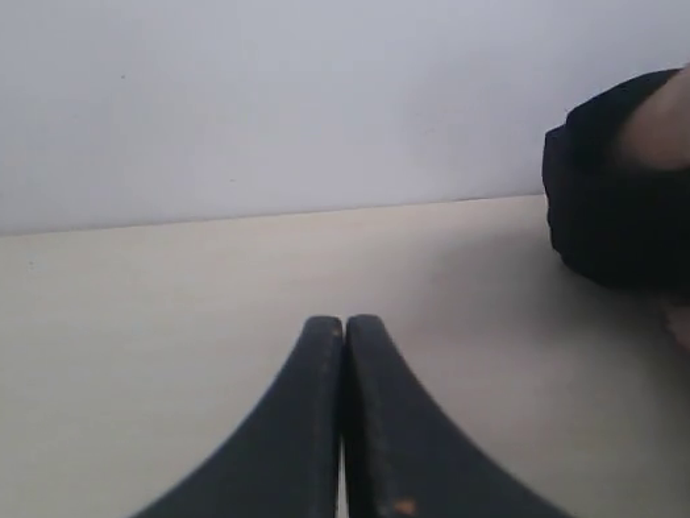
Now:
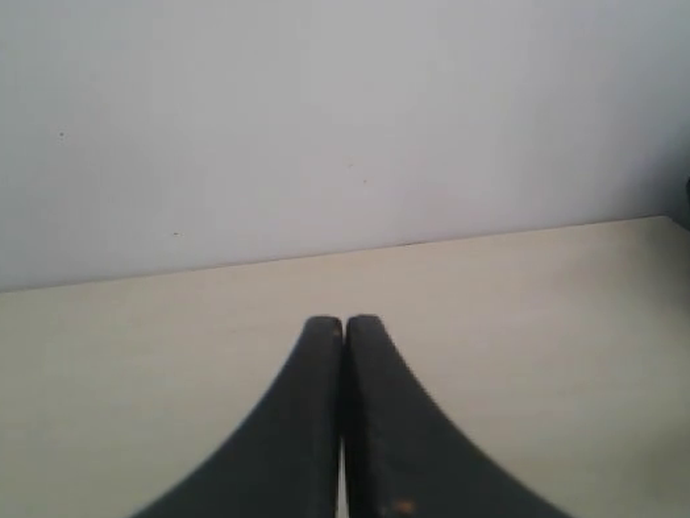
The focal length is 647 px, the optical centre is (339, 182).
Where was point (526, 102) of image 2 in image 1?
[601, 53]
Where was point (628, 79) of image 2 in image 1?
out of view
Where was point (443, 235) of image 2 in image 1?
[503, 191]
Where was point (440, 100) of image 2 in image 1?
[508, 50]
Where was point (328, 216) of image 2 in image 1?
[385, 168]
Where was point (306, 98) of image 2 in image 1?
[367, 45]
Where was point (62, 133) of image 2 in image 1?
[122, 76]
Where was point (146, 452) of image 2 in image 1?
[204, 397]
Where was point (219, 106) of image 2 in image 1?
[277, 51]
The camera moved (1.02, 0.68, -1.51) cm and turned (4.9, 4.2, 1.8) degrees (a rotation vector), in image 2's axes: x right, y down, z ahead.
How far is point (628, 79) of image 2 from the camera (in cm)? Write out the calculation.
In image 1: out of view, so can't triangulate
Depth: about 68.7 cm
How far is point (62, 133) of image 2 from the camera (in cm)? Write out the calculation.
In image 1: (122, 76)
Lens distortion: small
Corrected for the turn = (122, 76) rotated by (-4.9, -4.2, -1.8) degrees = (68, 138)
Parallax in x = 68 - 62 = 6 px, too small to triangulate
Depth: about 64.7 cm
